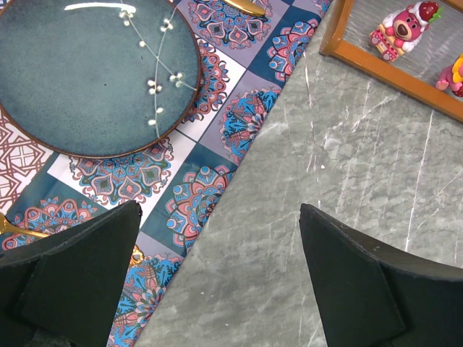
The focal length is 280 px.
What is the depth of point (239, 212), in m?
0.331
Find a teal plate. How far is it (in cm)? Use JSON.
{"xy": [100, 76], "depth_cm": 31.3}
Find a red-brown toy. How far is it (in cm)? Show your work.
Position in the image: (396, 36)
Edge pixels: (392, 14), (419, 39)
Apparent size = sqrt((419 - 392)^2 + (39 - 14)^2) = 37 px
Actual size ≈ 4.7 cm
Distance from the camera = focal length * actual size / apparent size = 280 * 4.7 / 37 = 35.6 cm
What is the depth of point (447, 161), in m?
0.397
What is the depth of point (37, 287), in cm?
7.1
